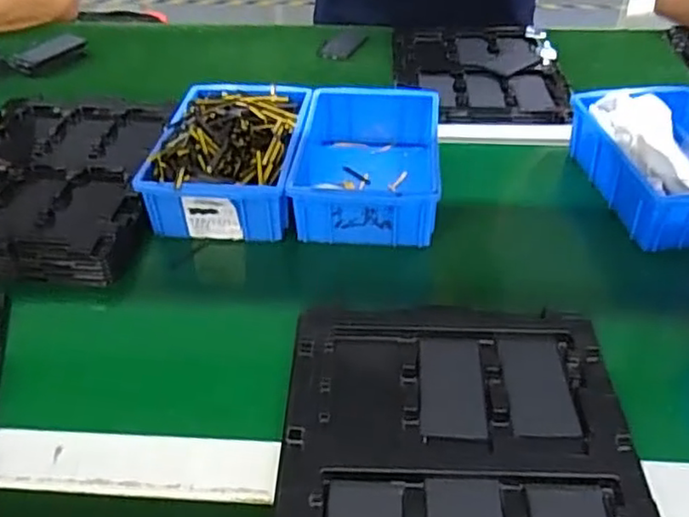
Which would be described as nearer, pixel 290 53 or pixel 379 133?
pixel 379 133

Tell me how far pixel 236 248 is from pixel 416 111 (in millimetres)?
257

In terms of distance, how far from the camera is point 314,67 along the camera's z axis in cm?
91.5

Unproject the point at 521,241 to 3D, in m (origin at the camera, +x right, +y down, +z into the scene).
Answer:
(0.294, -0.029, 1.102)

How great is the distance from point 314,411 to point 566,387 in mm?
174

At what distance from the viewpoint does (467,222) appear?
1116 millimetres

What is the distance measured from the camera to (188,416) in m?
0.71

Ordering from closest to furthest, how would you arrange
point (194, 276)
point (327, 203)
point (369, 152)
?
1. point (327, 203)
2. point (194, 276)
3. point (369, 152)

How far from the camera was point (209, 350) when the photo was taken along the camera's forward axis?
69.7 cm

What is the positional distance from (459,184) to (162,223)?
704mm

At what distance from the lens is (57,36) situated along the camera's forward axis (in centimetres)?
94.6

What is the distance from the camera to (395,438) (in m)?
0.43

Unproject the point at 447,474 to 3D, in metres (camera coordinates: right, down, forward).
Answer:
(0.064, 0.132, 0.415)

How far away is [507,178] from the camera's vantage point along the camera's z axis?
1176 mm

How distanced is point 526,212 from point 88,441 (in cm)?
81.9

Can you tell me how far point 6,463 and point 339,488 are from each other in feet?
0.72

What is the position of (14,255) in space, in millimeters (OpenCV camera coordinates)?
(-280, -3, 566)

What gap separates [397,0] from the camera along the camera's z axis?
1038mm

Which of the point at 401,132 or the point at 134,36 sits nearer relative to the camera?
the point at 401,132

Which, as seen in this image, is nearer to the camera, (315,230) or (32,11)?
(315,230)

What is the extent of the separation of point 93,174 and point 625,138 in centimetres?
52.2

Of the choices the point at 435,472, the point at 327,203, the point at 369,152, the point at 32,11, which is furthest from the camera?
the point at 32,11

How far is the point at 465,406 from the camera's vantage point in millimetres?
451
